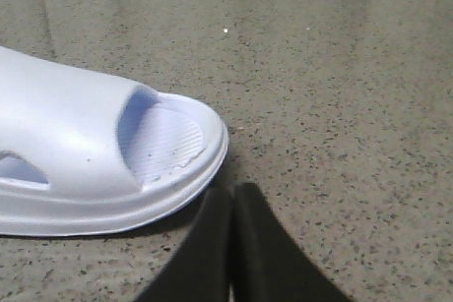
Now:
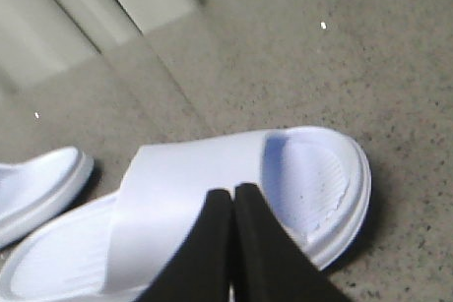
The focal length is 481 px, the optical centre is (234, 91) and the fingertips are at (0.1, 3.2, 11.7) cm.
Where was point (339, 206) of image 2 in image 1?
[187, 164]
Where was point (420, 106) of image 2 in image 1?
[286, 121]
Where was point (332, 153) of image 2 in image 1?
[197, 125]
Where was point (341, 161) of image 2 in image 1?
[203, 133]
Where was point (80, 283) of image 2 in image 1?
out of view
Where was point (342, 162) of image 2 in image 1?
[203, 134]
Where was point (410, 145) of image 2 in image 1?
[267, 148]
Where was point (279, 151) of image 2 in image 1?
[142, 111]
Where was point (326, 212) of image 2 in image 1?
[171, 168]
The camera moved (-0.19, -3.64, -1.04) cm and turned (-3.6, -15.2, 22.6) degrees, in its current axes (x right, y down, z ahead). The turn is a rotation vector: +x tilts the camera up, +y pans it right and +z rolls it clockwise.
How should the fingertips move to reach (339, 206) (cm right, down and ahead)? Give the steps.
Same point in image 1: (187, 164)
Lens distortion: small
Without the rotation = (187, 164) rotated by (3.6, 15.2, -22.6) degrees = (338, 122)
Disparity in y = 122 − 206 = -84 px
Pixels from centre = 122 − 91 = 31 px
Depth = (focal length × move down − pixels from centre × move ahead) ÷ disparity = (481 × (-3.64) − 31 × (-1.04)) ÷ (-84) = (-1750.84 − (-32.24)) ÷ (-84) = -1718.6 ÷ (-84) = 20.5 cm
Right of the camera = (x − centre x) × depth ÷ focal length = (339 − 234) × 20.5 ÷ 481 = 4.5 cm
Down from the camera = (y − centre y) × depth ÷ focal length = (206 − 91) × 20.5 ÷ 481 = 4.9 cm
From the fingertips = (right, down, depth) − fingertips = (4.5, 4.9, 20.5) − (0.1, 3.2, 11.7) = (4.4, 1.7, 8.8) cm
Between the fingers? no
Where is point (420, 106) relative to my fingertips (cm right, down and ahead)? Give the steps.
Same point in image 1: (286, 121)
Lens distortion: small
Without the rotation = (286, 121) rotated by (3.6, 15.2, -22.6) degrees = (421, 42)
Disparity in y = 42 − 106 = -64 px
Pixels from centre = 42 − 91 = -49 px
Depth = (focal length × move down − pixels from centre × move ahead) ÷ disparity = (481 × (-3.64) − (-49) × (-1.04)) ÷ (-64) = (-1750.84 − 50.96) ÷ (-64) = -1801.8 ÷ (-64) = 28.2 cm
Right of the camera = (x − centre x) × depth ÷ focal length = (420 − 234) × 28.2 ÷ 481 = 10.9 cm
Down from the camera = (y − centre y) × depth ÷ focal length = (106 − 91) × 28.2 ÷ 481 = 0.9 cm
From the fingertips = (right, down, depth) − fingertips = (10.9, 0.9, 28.2) − (0.1, 3.2, 11.7) = (10.8, -2.3, 16.5) cm
Between the fingers? no
